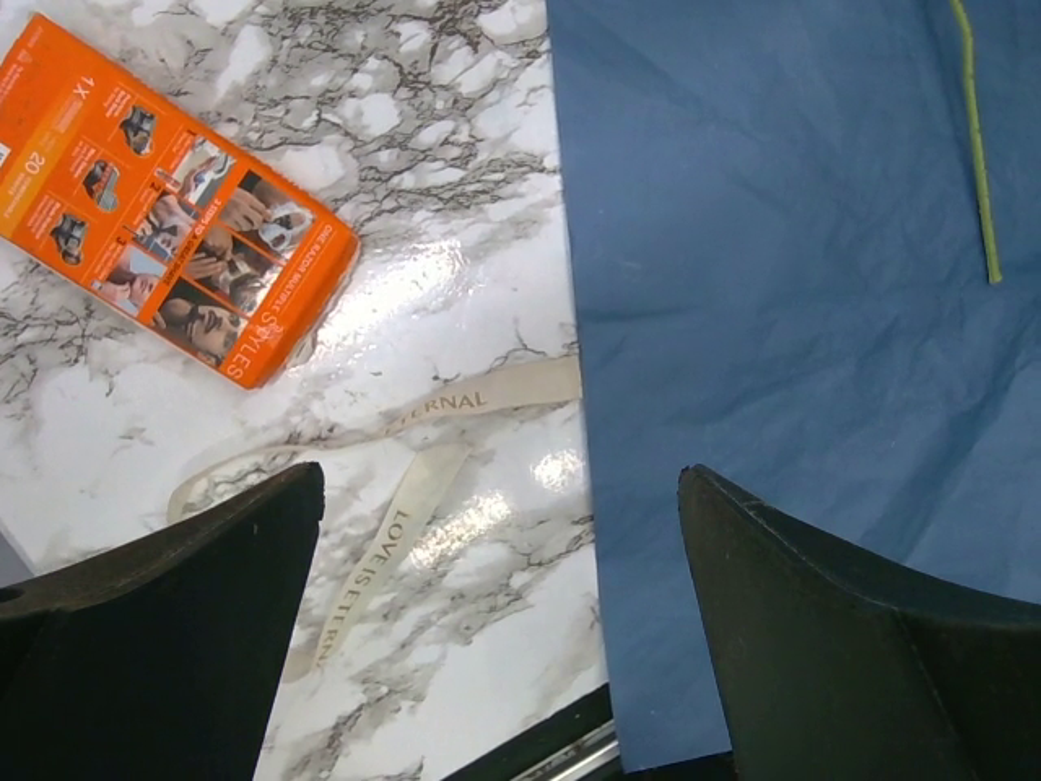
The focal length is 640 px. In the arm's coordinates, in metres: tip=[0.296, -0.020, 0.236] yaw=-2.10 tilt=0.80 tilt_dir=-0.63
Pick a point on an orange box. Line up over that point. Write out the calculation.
Orange box: pixel (124, 194)
Going straight down, the gripper lands at: (474, 400)
Gap right in the picture: about -0.171 m
Gap up in the picture: about 0.105 m
Picture right, in the arm's axes = (cos(yaw), sin(yaw)) = (cos(-2.10), sin(-2.10)) = (-0.505, -0.863)
Picture up, in the arm's axes = (-sin(yaw), cos(yaw)) = (0.863, -0.505)
Move = gap right * picture right + gap up * picture up = -0.171 * (-0.505, -0.863) + 0.105 * (0.863, -0.505) = (0.177, 0.095) m
Goal = tip + move = (0.296, -0.020) + (0.177, 0.095) = (0.473, 0.075) m
Length of the move = sqrt(0.177^2 + 0.095^2) = 0.201 m
Already lined up (within 0.02 m)? 0.201 >= 0.02, so no
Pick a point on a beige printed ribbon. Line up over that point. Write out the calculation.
Beige printed ribbon: pixel (540, 383)
Going straight down, the gripper lands at: (474, 400)
Gap right in the picture: about 0.038 m
Gap up in the picture: about 0.010 m
Picture right, in the arm's axes = (cos(yaw), sin(yaw)) = (cos(-2.10), sin(-2.10)) = (-0.505, -0.863)
Picture up, in the arm's axes = (-sin(yaw), cos(yaw)) = (0.863, -0.505)
Move = gap right * picture right + gap up * picture up = 0.038 * (-0.505, -0.863) + 0.010 * (0.863, -0.505) = (-0.011, -0.038) m
Goal = tip + move = (0.296, -0.020) + (-0.011, -0.038) = (0.285, -0.058) m
Length of the move = sqrt((-0.011)^2 + (-0.038)^2) = 0.040 m
Already lined up (within 0.02 m)? 0.040 >= 0.02, so no
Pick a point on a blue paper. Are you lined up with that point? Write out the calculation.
Blue paper: pixel (792, 324)
Going straight down, the gripper lands at: (474, 400)
Gap right in the picture: about 0.190 m
Gap up in the picture: about 0.044 m
Picture right, in the arm's axes = (cos(yaw), sin(yaw)) = (cos(-2.10), sin(-2.10)) = (-0.505, -0.863)
Picture up, in the arm's axes = (-sin(yaw), cos(yaw)) = (0.863, -0.505)
Move = gap right * picture right + gap up * picture up = 0.190 * (-0.505, -0.863) + 0.044 * (0.863, -0.505) = (-0.058, -0.186) m
Goal = tip + move = (0.296, -0.020) + (-0.058, -0.186) = (0.238, -0.206) m
Length of the move = sqrt((-0.058)^2 + (-0.186)^2) = 0.195 m
Lined up (within 0.02 m)? 0.195 >= 0.02, so no
